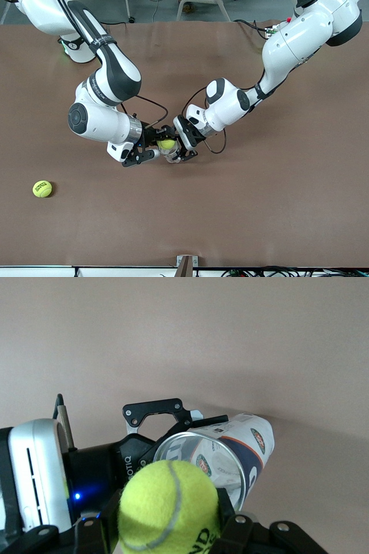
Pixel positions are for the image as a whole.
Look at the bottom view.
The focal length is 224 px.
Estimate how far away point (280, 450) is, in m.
0.335
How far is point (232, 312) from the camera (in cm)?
33.8
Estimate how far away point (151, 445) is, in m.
0.212
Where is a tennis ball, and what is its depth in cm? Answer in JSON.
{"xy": [168, 507], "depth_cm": 11.4}
